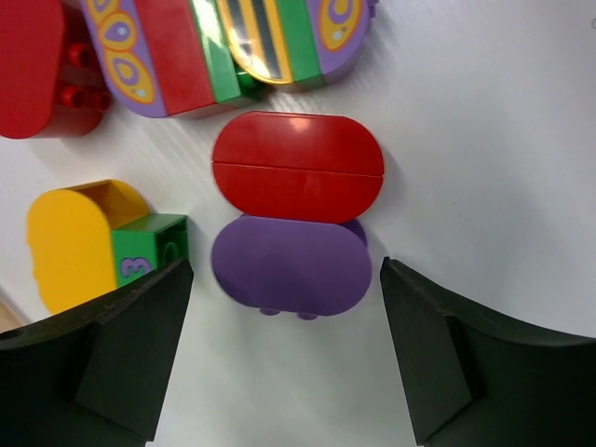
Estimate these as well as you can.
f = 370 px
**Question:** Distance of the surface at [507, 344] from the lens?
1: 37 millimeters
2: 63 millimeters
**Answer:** 2

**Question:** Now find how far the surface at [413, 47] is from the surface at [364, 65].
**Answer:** 20 millimeters

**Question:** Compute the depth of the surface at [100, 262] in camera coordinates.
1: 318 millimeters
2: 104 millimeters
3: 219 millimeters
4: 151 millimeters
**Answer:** 4

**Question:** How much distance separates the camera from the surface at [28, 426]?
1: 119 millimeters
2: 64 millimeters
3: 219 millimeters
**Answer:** 2

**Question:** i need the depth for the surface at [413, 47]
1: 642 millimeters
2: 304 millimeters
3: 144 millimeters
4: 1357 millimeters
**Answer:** 3

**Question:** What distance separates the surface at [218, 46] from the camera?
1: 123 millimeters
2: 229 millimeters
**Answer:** 1

